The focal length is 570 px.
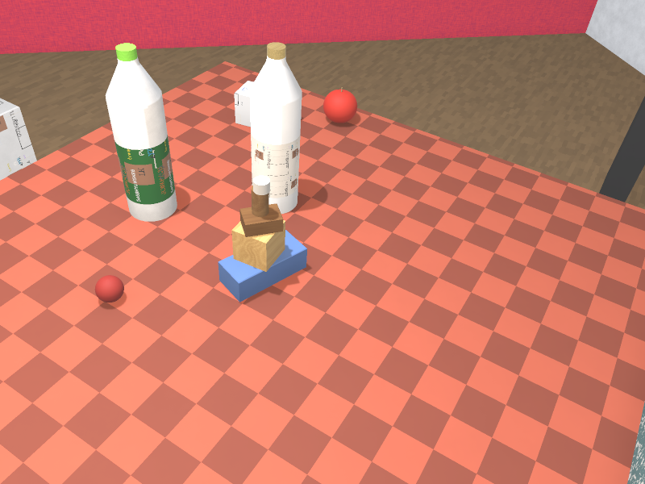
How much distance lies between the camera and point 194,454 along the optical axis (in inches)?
28.34

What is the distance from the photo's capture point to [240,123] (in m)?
1.315

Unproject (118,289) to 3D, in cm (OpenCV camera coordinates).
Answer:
(-31.5, 7.3, 87.7)

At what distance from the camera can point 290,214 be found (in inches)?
42.79

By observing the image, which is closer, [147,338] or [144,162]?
[147,338]

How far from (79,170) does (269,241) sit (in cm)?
51.4

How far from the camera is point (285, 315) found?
35.38 inches

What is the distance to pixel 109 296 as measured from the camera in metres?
0.871

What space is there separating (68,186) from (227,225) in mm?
332

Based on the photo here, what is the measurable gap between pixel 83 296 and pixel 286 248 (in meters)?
0.331

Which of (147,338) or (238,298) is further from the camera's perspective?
(238,298)

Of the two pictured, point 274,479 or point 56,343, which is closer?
point 274,479

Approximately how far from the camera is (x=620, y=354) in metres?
0.883

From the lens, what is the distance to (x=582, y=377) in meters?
0.847

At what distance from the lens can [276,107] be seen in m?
0.932

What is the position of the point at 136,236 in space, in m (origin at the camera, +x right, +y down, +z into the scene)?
(-0.331, -0.009, 1.013)

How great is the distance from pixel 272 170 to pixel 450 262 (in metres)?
0.357
